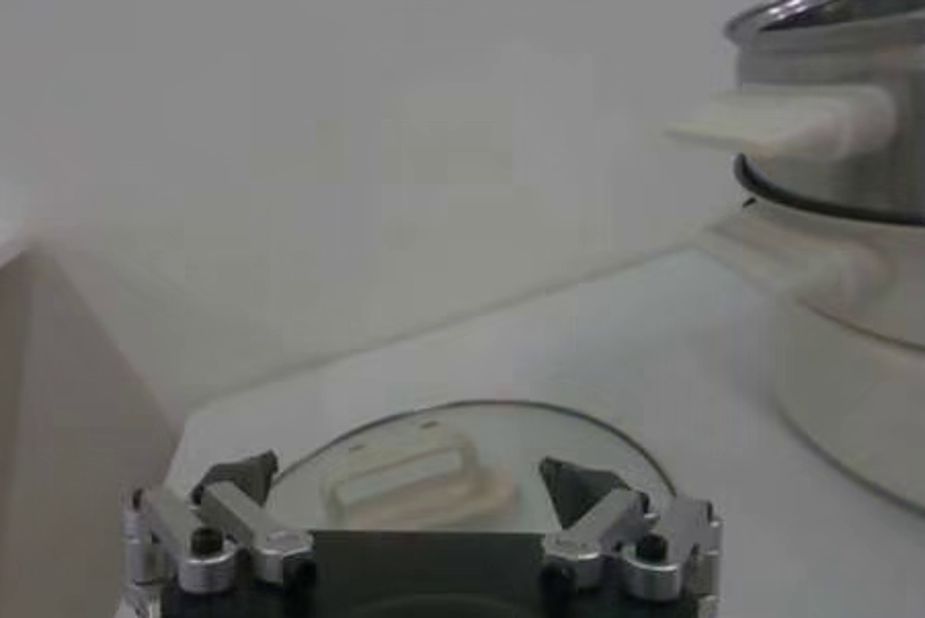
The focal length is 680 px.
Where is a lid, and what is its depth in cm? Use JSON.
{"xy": [433, 469], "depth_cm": 35.2}
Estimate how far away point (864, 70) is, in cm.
23.5
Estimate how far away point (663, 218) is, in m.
0.620
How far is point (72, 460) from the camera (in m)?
0.645
